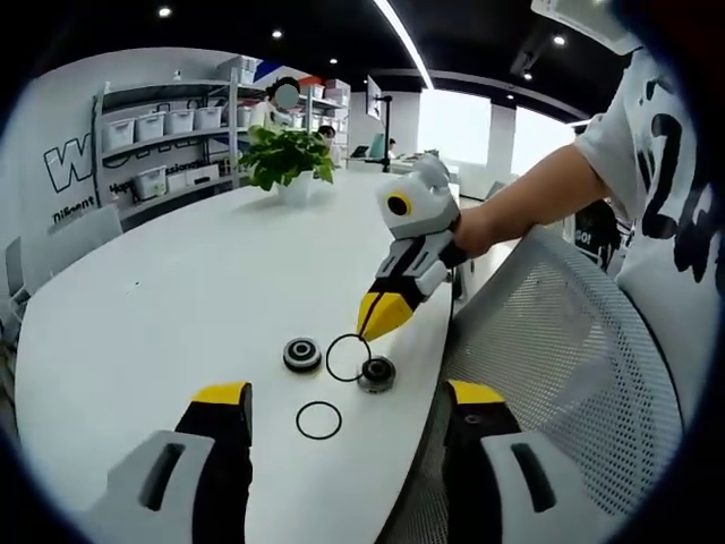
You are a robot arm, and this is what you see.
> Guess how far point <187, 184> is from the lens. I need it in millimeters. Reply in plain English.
Maybe 1887mm.
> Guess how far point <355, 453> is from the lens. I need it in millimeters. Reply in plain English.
Maybe 172mm.
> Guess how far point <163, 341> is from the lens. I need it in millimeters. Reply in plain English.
Maybe 253mm.
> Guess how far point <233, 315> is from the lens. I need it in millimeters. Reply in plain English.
Maybe 320mm.
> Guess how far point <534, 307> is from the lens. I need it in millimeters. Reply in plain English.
Maybe 206mm.
